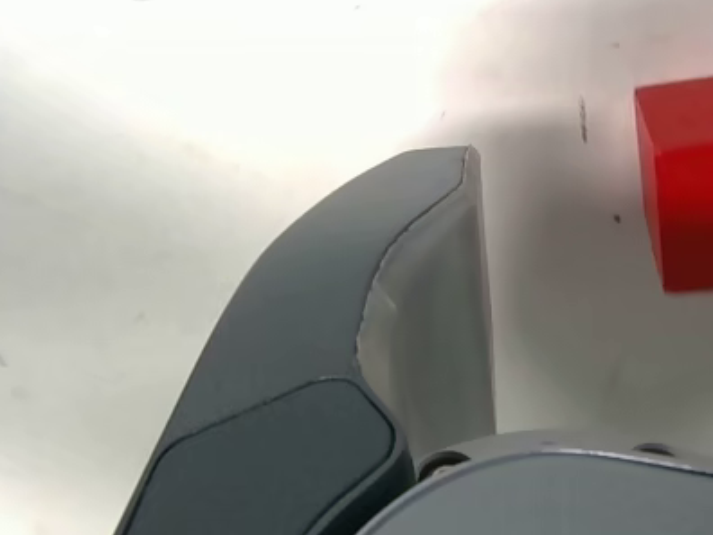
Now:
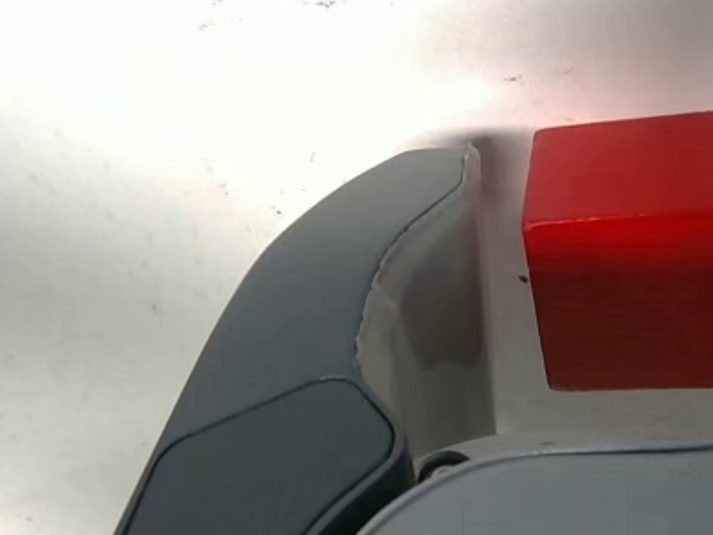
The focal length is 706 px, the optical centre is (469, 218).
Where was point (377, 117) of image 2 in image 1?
[500, 81]
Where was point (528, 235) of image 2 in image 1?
[659, 159]
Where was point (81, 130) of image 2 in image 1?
[239, 101]
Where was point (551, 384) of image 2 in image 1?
[665, 289]
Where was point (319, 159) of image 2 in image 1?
[447, 119]
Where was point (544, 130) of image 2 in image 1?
[643, 87]
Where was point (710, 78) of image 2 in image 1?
out of view
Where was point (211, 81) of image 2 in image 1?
[359, 55]
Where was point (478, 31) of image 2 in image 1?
[590, 6]
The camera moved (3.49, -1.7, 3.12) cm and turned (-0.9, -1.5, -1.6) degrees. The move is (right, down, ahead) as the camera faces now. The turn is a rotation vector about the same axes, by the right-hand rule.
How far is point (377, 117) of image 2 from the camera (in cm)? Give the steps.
In image 1: (500, 81)
Lens distortion: small
Without the rotation = (500, 81) rotated by (0.9, 1.5, 1.6) degrees = (523, 70)
Parallax in x = 523 − 377 = 146 px
Pixels from centre = 523 − 469 = 54 px
Depth = (focal length × move right − pixels from centre × move ahead) / parallax = (706 × 3.49 − 54 × 3.12) / 146 = (2463.94 − 168.48) / 146 = 2295.46 / 146 = 15.7 cm
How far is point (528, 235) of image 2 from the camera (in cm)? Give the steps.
In image 1: (659, 159)
Lens distortion: small
Without the rotation = (659, 159) rotated by (0.9, 1.5, 1.6) degrees = (681, 153)
Parallax in x = 681 − 528 = 153 px
Pixels from centre = 681 − 469 = 212 px
Depth = (focal length × move right − pixels from centre × move ahead) / parallax = (706 × 3.49 − 212 × 3.12) / 153 = (2463.94 − 661.44) / 153 = 1802.5 / 153 = 11.8 cm
